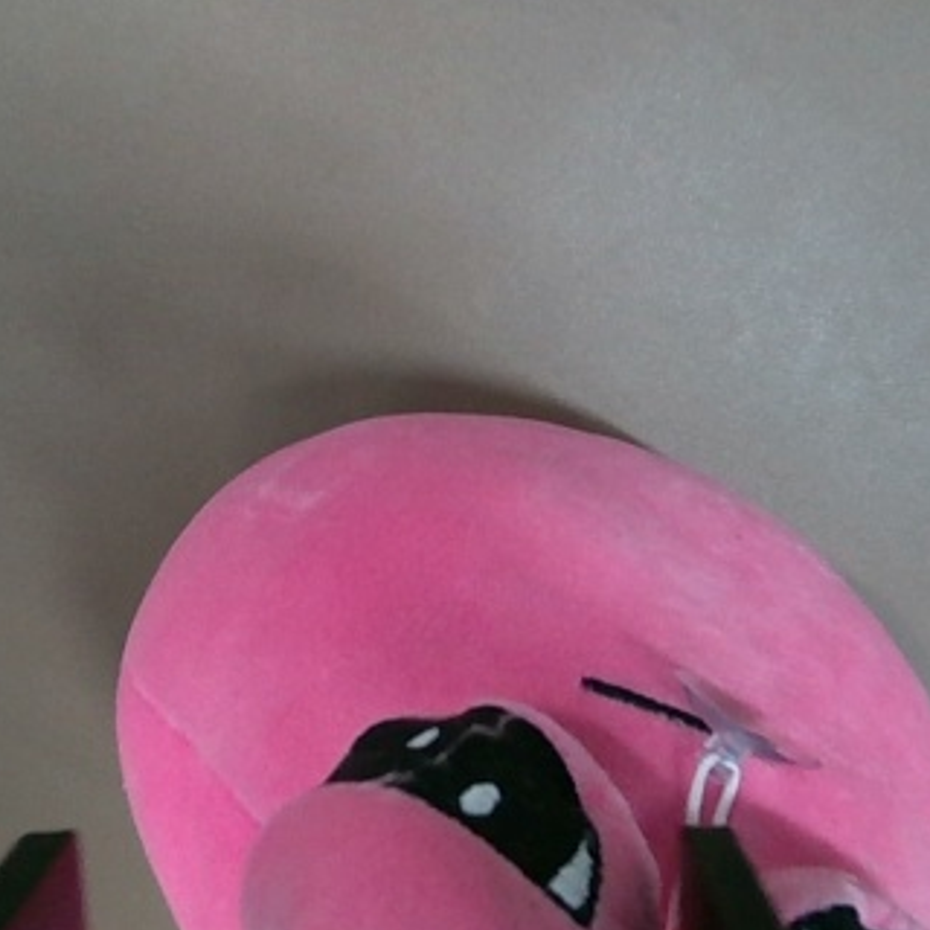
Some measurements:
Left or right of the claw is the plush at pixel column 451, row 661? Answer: Right
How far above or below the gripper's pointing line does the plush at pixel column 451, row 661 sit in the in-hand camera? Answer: Up 1.4cm
